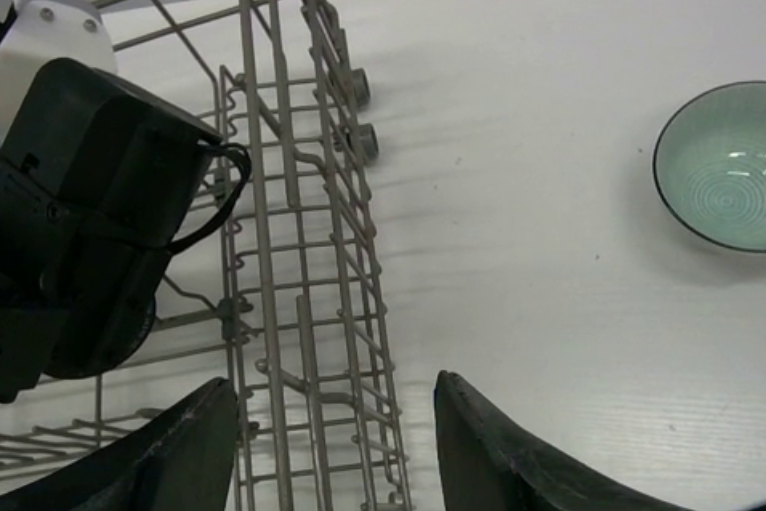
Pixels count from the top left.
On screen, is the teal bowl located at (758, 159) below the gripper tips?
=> no
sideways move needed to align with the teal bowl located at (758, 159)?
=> right by 26.1 centimetres
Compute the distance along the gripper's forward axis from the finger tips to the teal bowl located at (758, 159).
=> about 24.5 centimetres
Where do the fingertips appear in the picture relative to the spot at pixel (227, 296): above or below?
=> below
